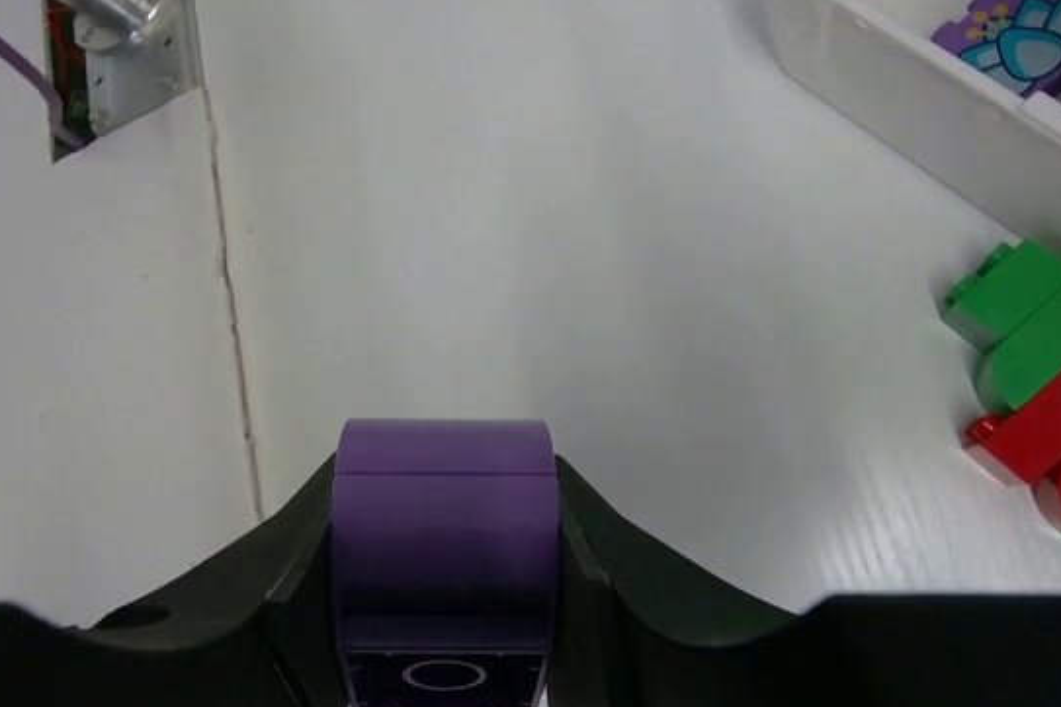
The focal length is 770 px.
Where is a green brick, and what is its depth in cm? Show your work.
Location: (1007, 288)
Endpoints: (983, 265), (1027, 317)
Apparent size = sqrt((1027 - 983)^2 + (317 - 265)^2) = 68 px
Real size ≈ 2.3 cm
Depth = focal length * real size / apparent size = 770 * 2.3 / 68 = 26.0 cm
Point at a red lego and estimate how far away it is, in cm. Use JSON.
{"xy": [1020, 448], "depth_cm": 25.5}
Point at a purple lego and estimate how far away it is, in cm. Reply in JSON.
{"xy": [442, 502], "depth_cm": 10.7}
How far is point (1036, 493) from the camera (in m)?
0.27
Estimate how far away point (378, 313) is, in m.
0.40
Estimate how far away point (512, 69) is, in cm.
39.0
